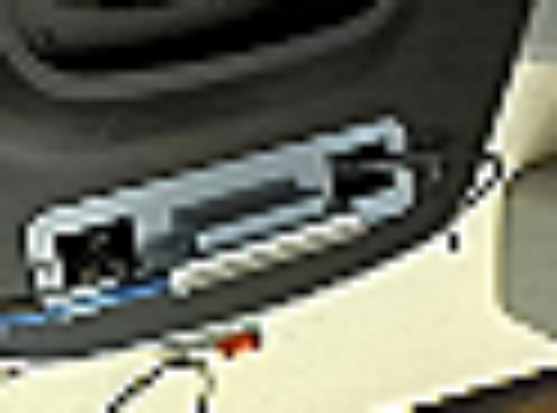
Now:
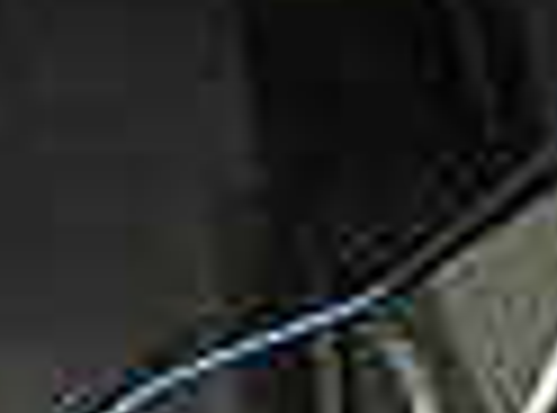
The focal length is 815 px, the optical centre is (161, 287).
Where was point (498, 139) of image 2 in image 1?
out of view
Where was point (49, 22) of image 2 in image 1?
out of view
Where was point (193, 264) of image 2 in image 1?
out of view
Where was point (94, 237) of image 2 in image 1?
out of view
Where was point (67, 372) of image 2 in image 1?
out of view
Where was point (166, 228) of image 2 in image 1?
out of view
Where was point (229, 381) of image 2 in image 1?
out of view
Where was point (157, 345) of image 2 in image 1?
out of view
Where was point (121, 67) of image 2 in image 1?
out of view
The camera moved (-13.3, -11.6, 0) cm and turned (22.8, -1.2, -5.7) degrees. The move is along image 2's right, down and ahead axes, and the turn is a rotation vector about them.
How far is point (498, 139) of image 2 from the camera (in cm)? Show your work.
Same point in image 1: out of view, so can't triangulate
Depth by eye ≈ 50.4 cm
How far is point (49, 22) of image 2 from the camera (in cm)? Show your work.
Same point in image 1: out of view, so can't triangulate
Depth by eye ≈ 38.7 cm
